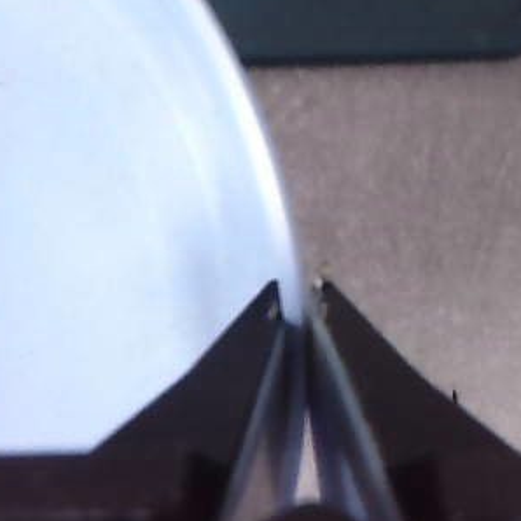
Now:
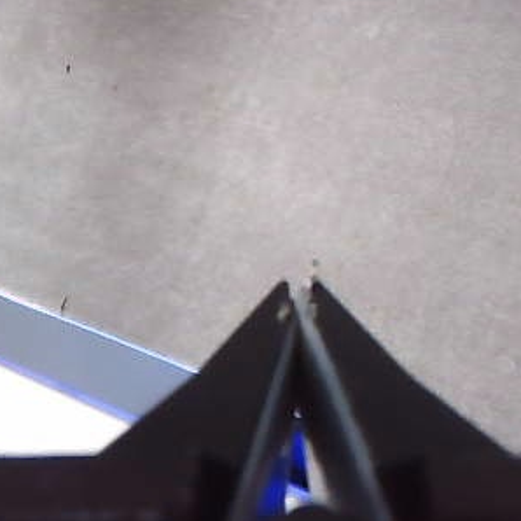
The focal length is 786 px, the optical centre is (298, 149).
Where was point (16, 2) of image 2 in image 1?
out of view
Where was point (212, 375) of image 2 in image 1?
on the gripper
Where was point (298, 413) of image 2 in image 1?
on the gripper
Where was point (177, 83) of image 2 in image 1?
out of view
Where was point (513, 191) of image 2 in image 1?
hidden
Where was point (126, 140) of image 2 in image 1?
out of view
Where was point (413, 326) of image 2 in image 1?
out of view
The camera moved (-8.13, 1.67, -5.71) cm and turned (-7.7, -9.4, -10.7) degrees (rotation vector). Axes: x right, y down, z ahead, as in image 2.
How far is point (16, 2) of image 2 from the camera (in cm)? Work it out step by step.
Same point in image 1: out of view, so can't triangulate
Depth by eye ≈ 56.0 cm
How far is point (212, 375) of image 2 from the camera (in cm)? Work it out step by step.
Same point in image 1: it moves with the camera, so can't triangulate
Depth by eye ≈ 9.6 cm
